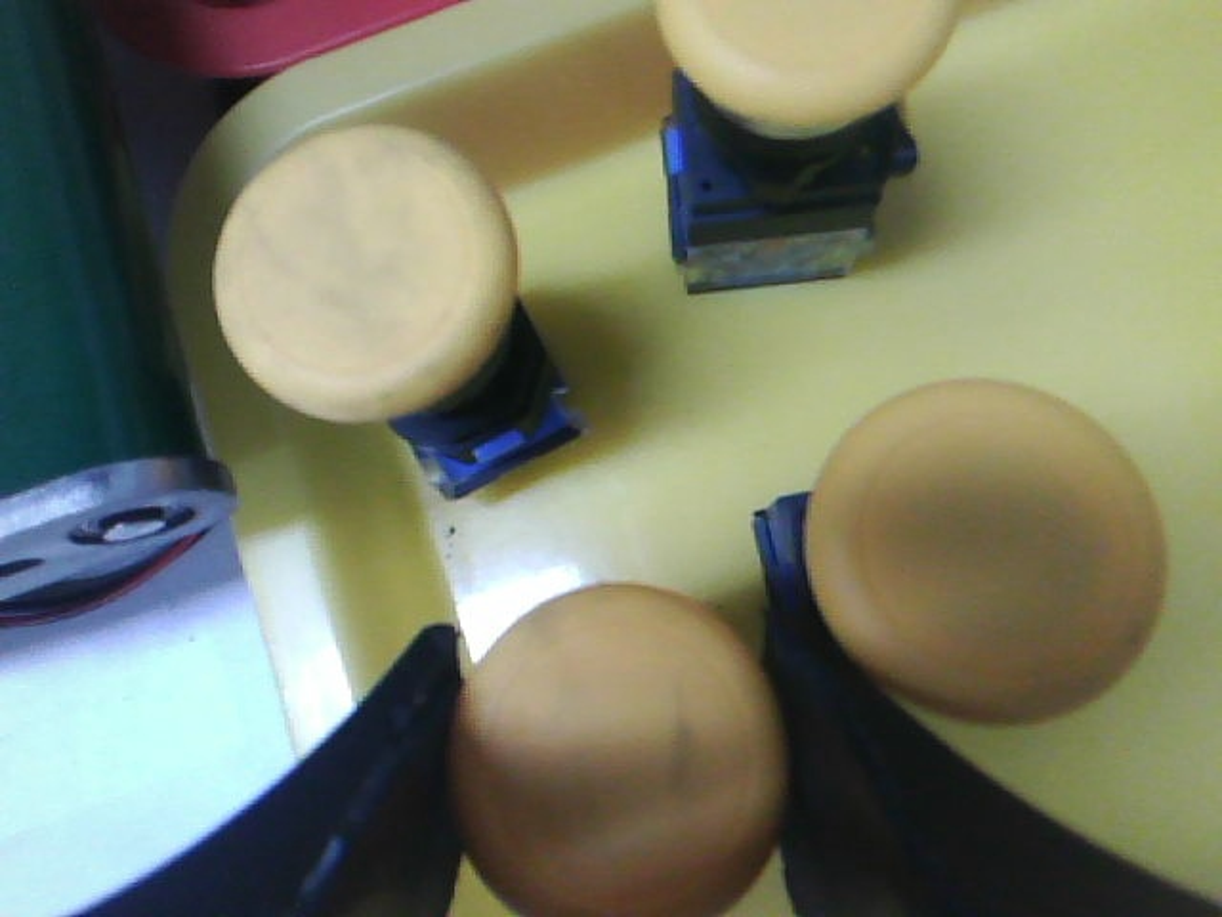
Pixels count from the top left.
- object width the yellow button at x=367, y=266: 38 mm
